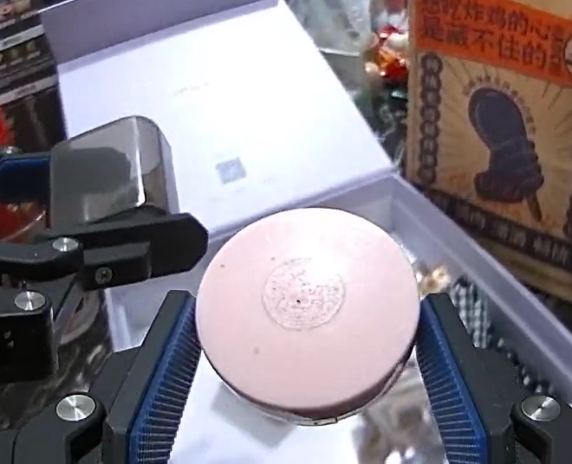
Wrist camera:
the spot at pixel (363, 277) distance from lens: 4.6 in.
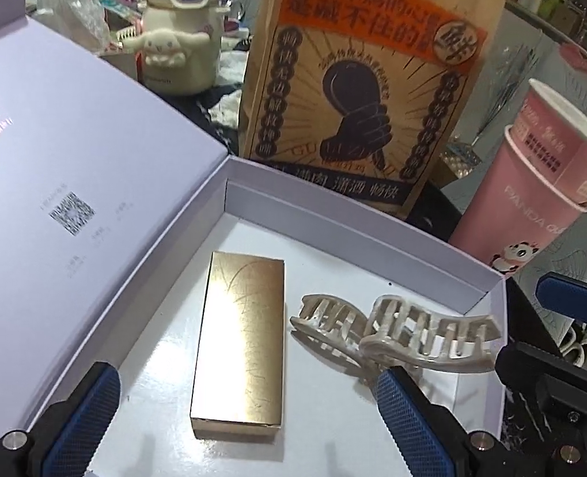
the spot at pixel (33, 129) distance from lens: 6.2 in.
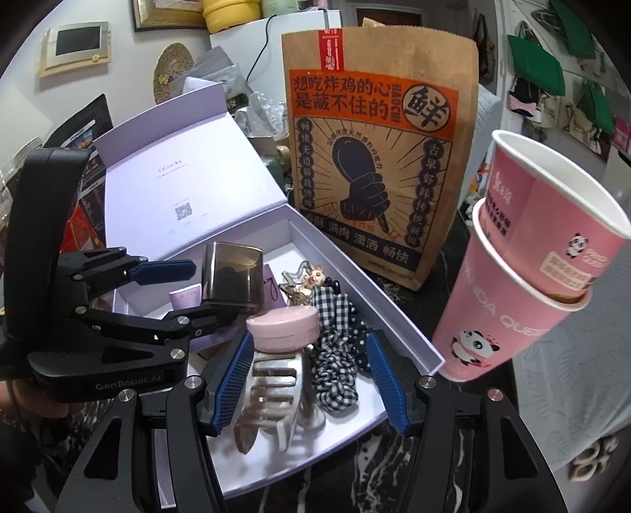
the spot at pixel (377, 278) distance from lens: 9.9 in.
